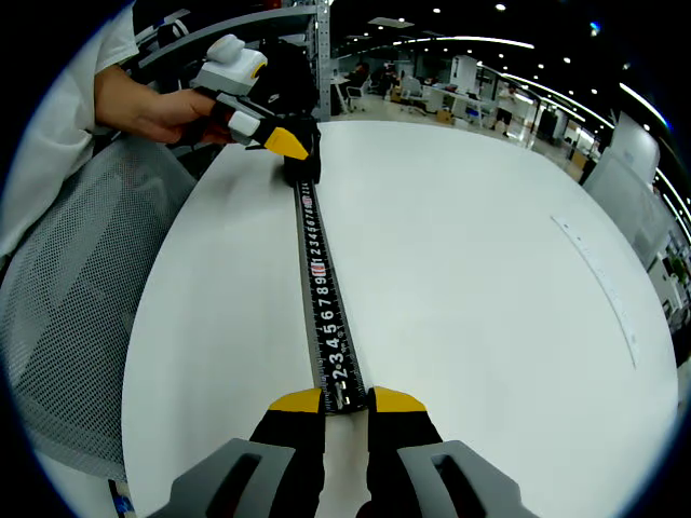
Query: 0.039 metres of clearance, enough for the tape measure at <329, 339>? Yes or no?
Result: yes
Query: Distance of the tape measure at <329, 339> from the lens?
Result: 14.0 centimetres
